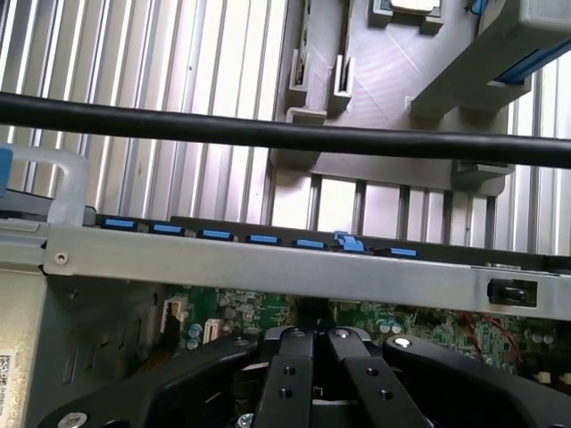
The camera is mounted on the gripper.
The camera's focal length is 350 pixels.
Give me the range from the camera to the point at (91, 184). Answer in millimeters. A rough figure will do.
roughly 294 millimetres
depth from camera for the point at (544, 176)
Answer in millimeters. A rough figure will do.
roughly 320 millimetres
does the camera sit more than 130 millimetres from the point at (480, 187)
yes
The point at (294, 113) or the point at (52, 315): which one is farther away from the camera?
the point at (294, 113)
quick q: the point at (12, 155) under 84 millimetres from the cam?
no
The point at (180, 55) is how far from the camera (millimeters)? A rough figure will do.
roughly 308 millimetres
